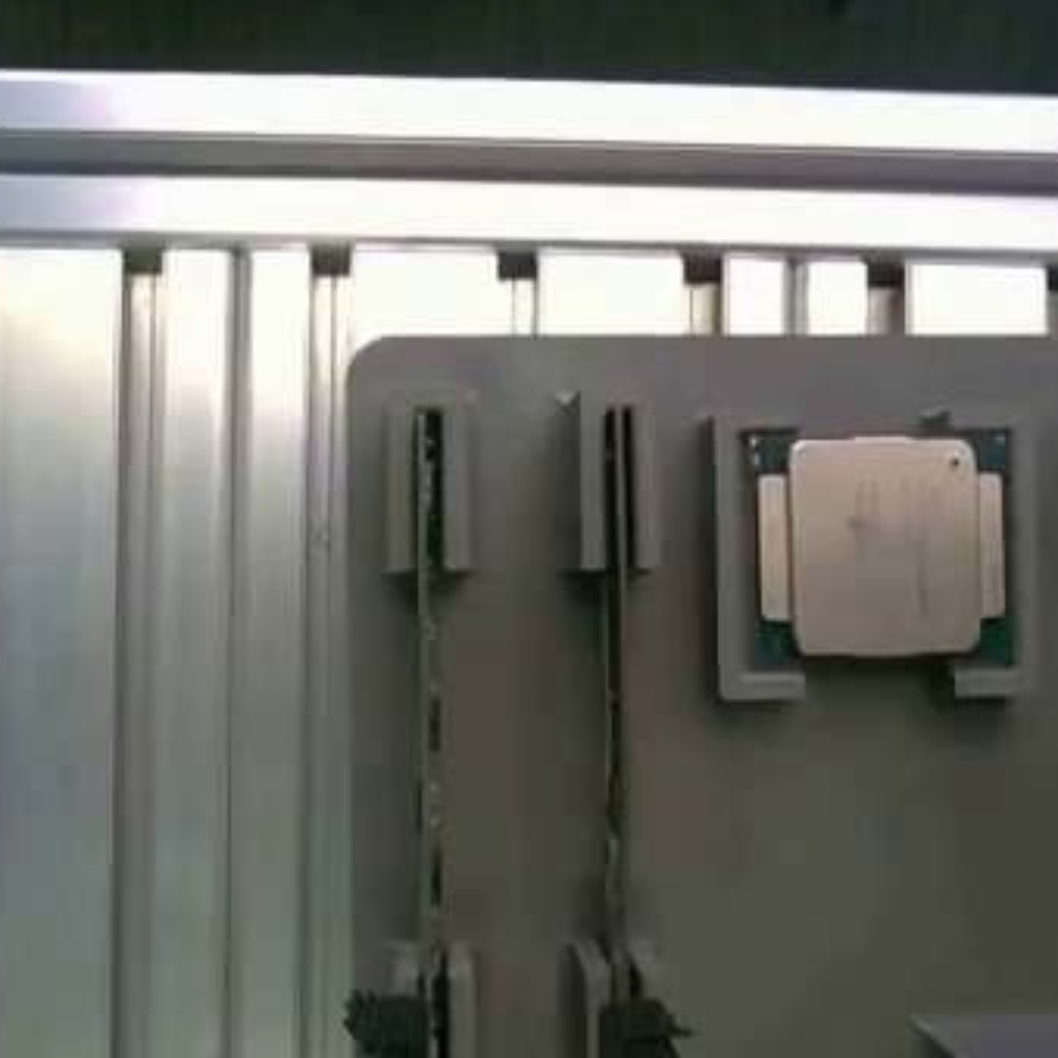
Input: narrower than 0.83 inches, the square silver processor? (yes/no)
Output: no
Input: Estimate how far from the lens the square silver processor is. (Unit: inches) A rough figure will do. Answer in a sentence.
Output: The square silver processor sits about 9 inches away.
